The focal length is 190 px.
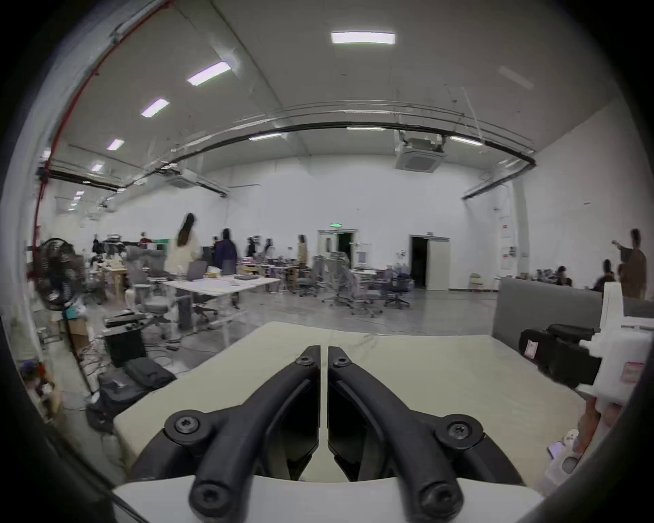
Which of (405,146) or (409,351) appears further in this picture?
(405,146)

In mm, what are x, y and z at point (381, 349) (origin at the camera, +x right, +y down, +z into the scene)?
(359, 576, 1176)

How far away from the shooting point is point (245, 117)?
13.849ft

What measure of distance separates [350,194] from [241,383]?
723.6 centimetres

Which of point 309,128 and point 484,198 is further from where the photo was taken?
point 484,198

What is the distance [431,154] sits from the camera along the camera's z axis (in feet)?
10.51

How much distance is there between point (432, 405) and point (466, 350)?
2.258 feet

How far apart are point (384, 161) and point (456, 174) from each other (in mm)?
3078

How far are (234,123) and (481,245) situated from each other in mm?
9643

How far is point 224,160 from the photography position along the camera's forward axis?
7.29 metres

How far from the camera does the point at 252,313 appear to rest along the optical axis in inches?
135.11

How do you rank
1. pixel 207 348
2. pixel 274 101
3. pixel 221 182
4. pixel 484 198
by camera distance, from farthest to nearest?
1. pixel 221 182
2. pixel 484 198
3. pixel 274 101
4. pixel 207 348

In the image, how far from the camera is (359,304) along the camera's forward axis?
13.261ft

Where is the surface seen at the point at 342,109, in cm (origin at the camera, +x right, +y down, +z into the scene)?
(40.0, -412.4, 414.5)

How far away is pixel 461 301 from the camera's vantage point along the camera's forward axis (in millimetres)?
4794

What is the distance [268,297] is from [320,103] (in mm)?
5308

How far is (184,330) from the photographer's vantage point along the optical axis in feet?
6.88

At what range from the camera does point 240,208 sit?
8.01 metres

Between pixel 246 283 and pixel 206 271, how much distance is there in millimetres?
578

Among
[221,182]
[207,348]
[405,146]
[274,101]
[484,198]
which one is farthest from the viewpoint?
[221,182]

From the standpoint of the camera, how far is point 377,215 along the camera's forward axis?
6928mm

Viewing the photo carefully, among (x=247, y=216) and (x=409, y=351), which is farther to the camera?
(x=247, y=216)

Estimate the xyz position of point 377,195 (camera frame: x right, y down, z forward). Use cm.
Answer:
(188.8, -251.8, 690.6)
